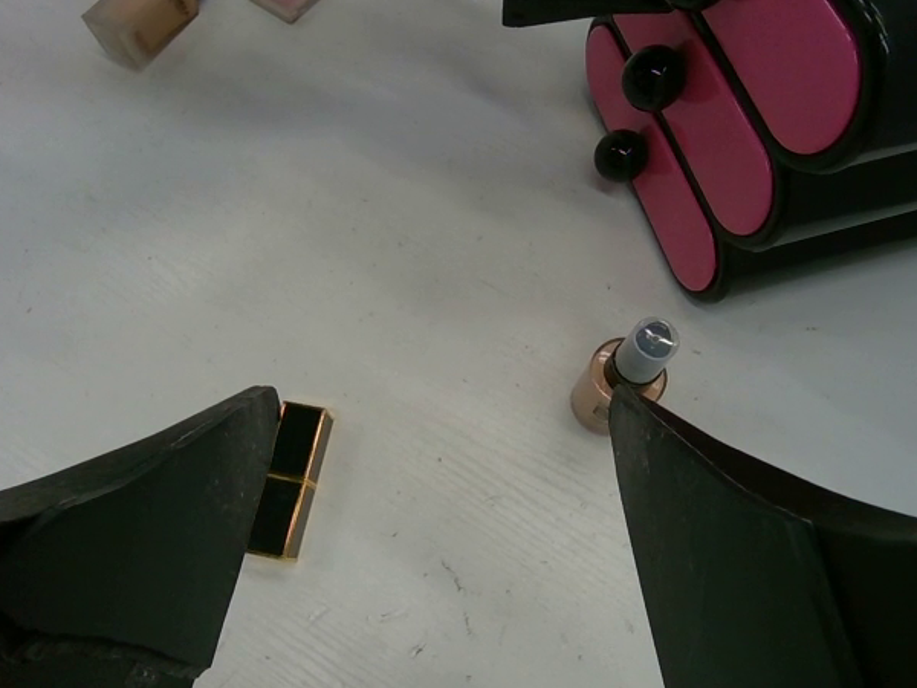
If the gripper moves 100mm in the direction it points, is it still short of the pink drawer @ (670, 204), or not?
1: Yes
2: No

1: Yes

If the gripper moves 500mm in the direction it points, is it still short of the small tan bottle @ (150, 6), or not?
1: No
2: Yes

1: No

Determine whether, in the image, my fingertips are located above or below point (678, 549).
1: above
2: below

1: above

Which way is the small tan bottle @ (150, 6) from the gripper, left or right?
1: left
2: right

1: left

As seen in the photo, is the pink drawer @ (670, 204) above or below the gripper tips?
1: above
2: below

1: above

